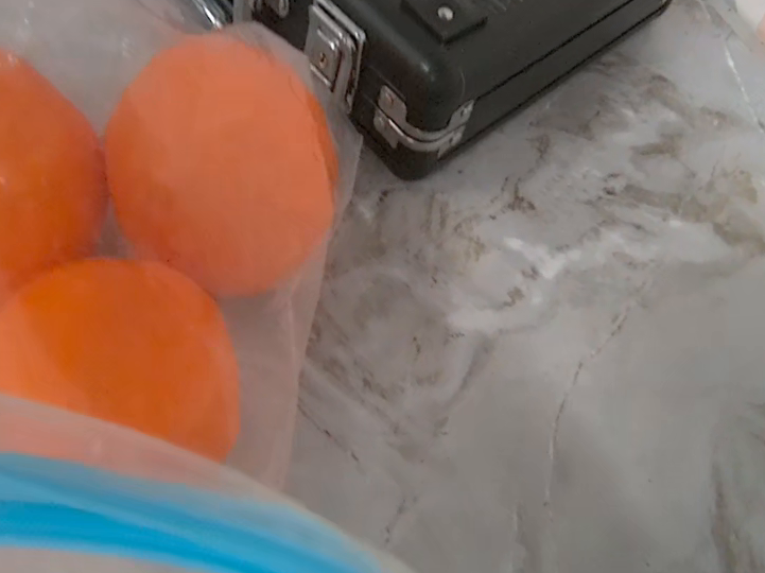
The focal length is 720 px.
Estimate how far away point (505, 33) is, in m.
0.28
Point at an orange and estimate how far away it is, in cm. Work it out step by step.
Location: (222, 157)
Edge pixels: (116, 108), (333, 220)
Size in pixels = sqrt((333 - 116)^2 + (220 - 108)^2) = 244 px
Actual size ≈ 7.4 cm
Depth = focal length * actual size / size in pixels = 720 * 7.4 / 244 = 21.8 cm
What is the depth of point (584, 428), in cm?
26.9
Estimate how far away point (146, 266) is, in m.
0.20
